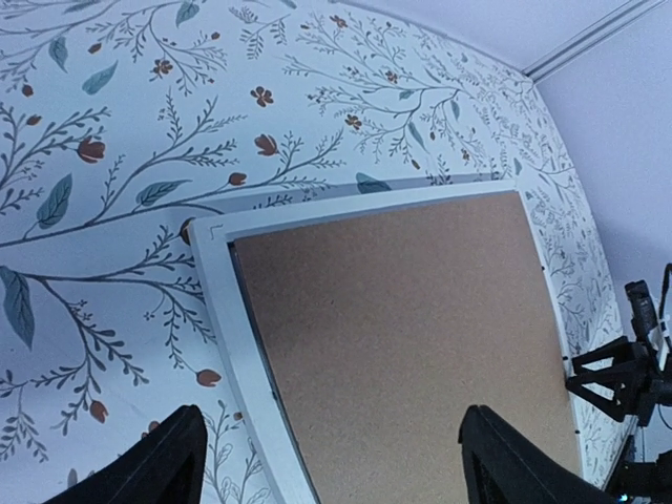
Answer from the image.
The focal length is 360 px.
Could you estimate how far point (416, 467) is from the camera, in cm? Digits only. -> 19.0
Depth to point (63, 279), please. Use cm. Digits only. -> 13.5
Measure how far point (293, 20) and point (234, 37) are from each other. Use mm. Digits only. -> 68
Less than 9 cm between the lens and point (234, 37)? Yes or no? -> No.
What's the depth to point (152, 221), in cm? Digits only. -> 16.6
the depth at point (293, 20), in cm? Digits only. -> 26.6
